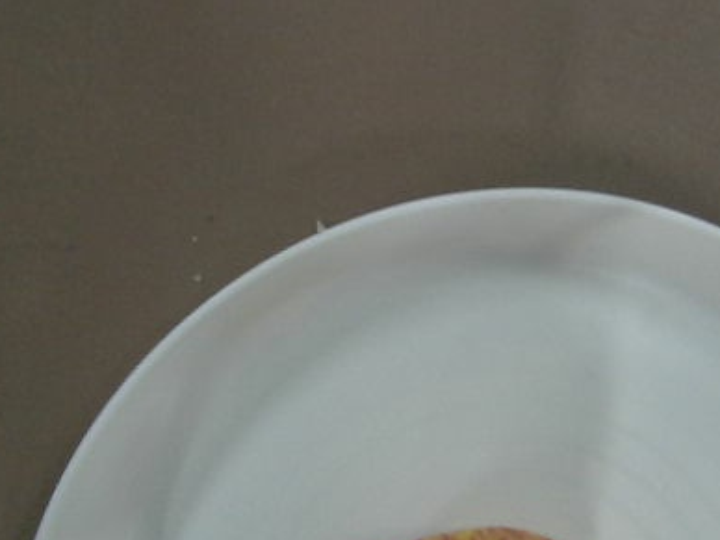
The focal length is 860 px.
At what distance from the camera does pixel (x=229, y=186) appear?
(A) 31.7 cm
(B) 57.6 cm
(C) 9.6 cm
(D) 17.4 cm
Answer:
D
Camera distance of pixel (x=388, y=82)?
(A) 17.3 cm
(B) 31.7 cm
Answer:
A
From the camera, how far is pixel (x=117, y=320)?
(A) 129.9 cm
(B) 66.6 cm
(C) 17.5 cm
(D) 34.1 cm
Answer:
C
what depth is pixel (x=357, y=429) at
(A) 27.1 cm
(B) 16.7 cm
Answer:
B
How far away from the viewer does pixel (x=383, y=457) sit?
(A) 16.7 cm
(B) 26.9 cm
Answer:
A
